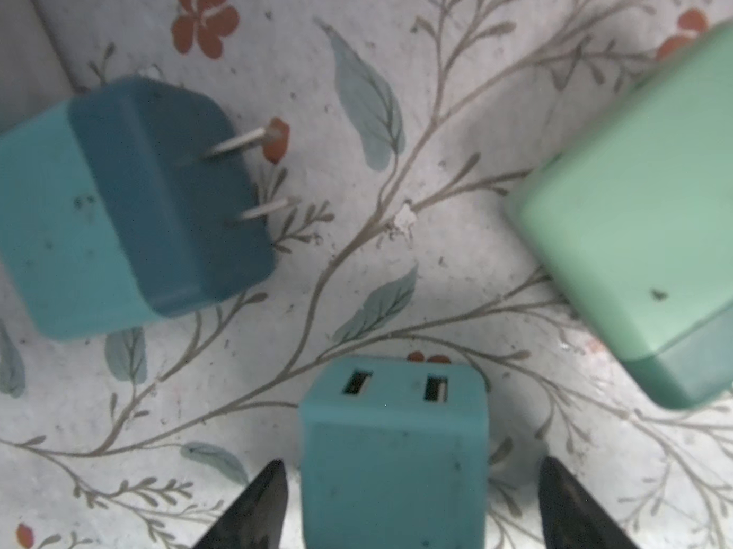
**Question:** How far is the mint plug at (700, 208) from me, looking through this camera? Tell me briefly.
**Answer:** The mint plug at (700, 208) sits about 1.9 inches away.

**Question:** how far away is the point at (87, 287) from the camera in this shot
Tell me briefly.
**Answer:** Approximately 3.0 inches.

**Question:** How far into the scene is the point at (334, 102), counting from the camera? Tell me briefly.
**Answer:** It's about 3.3 inches away.

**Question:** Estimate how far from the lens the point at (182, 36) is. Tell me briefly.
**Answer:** The camera is 3.5 inches from the point at (182, 36).

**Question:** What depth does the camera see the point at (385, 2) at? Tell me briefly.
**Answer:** Looks like 3.0 inches.

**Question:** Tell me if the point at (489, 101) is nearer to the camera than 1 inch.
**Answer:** Nope

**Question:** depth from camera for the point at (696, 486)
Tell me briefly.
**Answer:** Approximately 3.2 inches.

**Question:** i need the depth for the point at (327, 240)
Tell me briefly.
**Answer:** About 3.6 inches from the camera.

